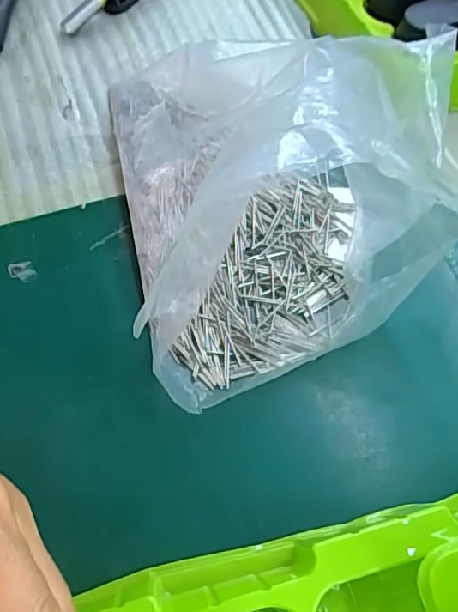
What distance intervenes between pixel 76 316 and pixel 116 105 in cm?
12.4

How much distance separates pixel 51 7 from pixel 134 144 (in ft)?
0.41

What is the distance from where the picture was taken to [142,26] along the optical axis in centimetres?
36.0

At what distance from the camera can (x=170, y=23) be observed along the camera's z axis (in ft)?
1.20

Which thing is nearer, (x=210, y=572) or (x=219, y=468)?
(x=210, y=572)

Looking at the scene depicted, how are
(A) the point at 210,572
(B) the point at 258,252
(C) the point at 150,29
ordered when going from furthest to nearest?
(C) the point at 150,29, (B) the point at 258,252, (A) the point at 210,572

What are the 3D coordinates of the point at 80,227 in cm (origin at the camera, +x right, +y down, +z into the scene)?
(-7.9, -4.1, 29.3)

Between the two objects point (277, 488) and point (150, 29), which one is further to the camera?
point (150, 29)

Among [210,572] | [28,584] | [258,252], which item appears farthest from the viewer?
[258,252]

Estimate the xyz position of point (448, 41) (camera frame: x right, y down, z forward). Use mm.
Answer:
(104, -125, 292)

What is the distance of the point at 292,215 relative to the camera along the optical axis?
0.981ft

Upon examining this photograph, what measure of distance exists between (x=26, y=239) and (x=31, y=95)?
0.10 metres

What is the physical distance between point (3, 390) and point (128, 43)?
0.23 m

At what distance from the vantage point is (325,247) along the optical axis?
298 mm

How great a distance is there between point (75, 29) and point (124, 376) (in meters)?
0.22

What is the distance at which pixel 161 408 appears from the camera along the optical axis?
248 millimetres

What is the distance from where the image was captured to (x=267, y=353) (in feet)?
0.88

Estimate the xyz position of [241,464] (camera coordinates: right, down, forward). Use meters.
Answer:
(0.005, 0.073, 0.250)

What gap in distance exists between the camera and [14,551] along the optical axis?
0.463ft

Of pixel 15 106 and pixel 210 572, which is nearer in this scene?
pixel 210 572

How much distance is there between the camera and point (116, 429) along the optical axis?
0.25m

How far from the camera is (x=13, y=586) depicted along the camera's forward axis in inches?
5.32

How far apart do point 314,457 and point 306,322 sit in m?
0.07
